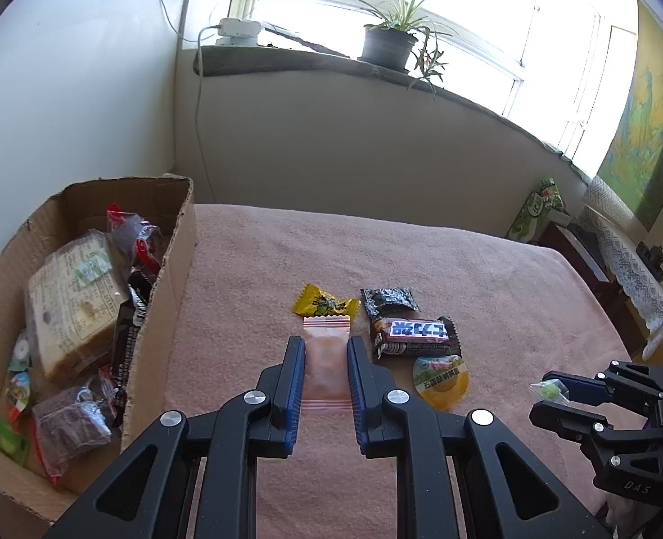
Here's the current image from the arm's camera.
[INFO] the pink tablecloth at pixel <489, 280> z-depth: 295mm
[INFO] the chocolate bar at pixel <415, 337> behind the pink snack packet at pixel <326, 370> (depth): 77mm
[INFO] depth to the black packet at pixel <390, 299>: 228mm
[INFO] deeper object, the yellow jelly cup at pixel <442, 379> vs the yellow candy at pixel <326, 306>: The yellow candy
